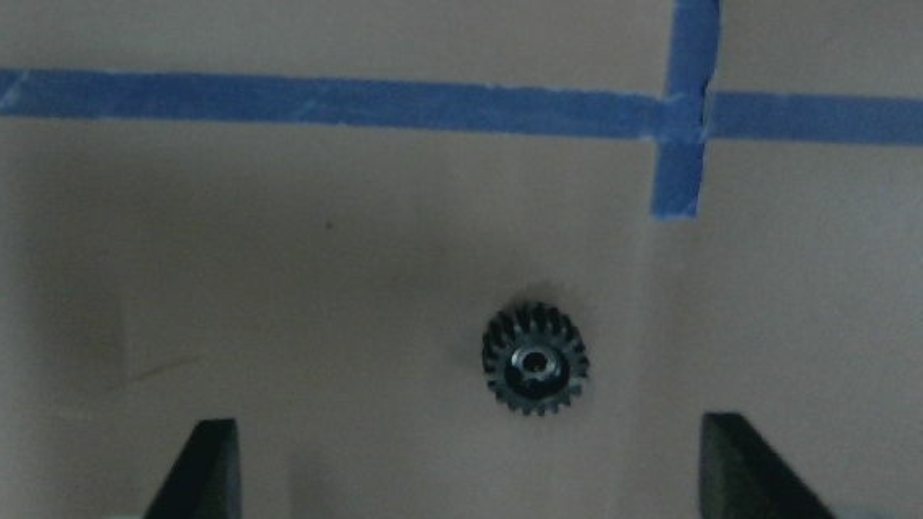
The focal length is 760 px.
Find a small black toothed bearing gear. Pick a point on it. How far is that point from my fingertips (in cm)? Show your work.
Where the fingertips would meet: pixel (464, 431), depth ≈ 16.0 cm
Small black toothed bearing gear: pixel (537, 364), depth ≈ 16.2 cm
Forward = object depth − fingertip depth = 16.2 − 16.0 = 0.2 cm
Right of the fingertips ≈ 1.6 cm
Down from the fingertips ≈ -1.4 cm
Total distance = √(forward² + right² + down²) = √(0.2² + 1.6² + (-1.4)²) = 2.1 cm
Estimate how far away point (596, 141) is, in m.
0.158
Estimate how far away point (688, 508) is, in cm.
17.5
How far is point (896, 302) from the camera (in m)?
0.164
